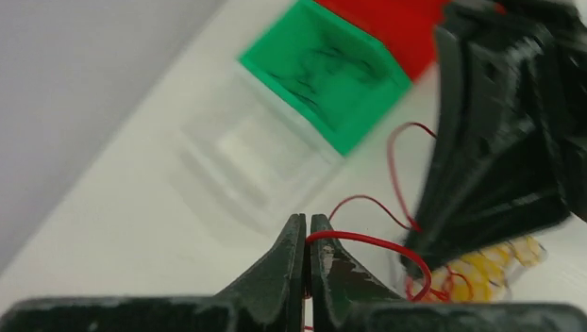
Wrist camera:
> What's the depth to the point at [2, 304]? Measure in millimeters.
609
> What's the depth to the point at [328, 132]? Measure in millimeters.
461
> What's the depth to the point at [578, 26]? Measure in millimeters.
133
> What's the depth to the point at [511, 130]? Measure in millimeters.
152
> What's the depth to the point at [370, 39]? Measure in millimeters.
460
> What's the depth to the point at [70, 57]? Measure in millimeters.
577
